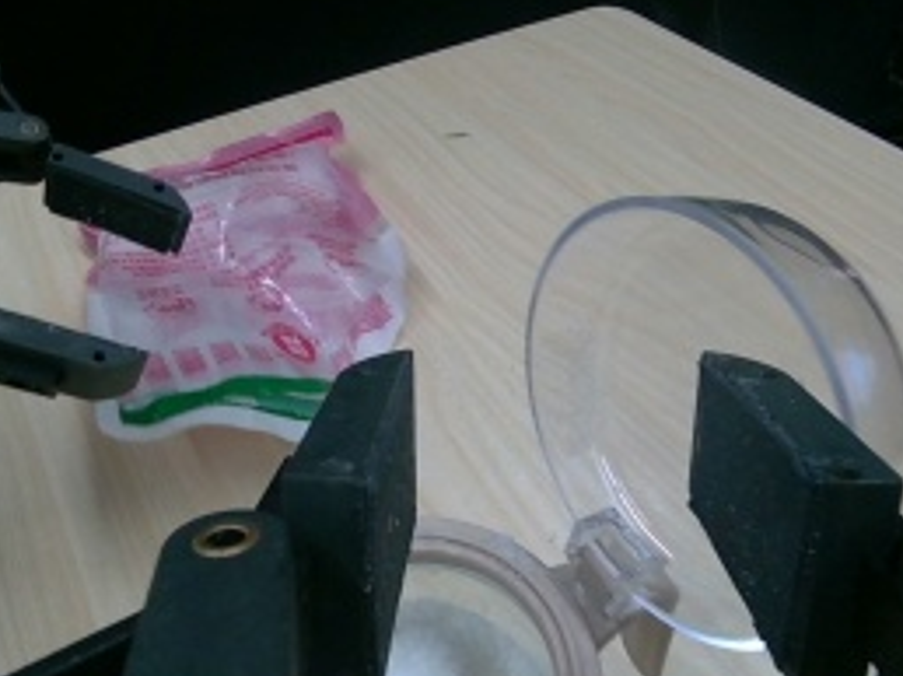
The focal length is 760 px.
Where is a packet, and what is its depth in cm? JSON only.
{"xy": [253, 313], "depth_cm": 31.9}
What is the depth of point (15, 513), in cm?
29.1
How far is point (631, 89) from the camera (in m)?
0.52
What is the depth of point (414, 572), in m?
0.18
